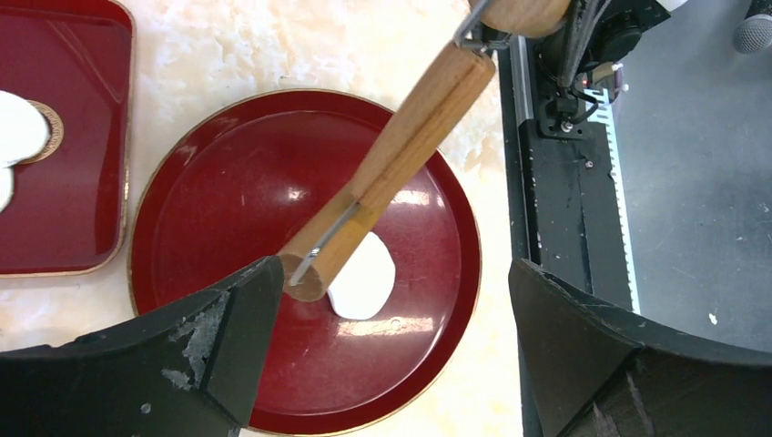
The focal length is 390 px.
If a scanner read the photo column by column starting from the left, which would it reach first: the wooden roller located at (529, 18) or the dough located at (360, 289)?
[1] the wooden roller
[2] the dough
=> [2] the dough
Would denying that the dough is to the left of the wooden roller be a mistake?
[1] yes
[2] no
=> [1] yes
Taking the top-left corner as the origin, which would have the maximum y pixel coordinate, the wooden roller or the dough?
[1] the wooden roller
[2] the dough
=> [2] the dough
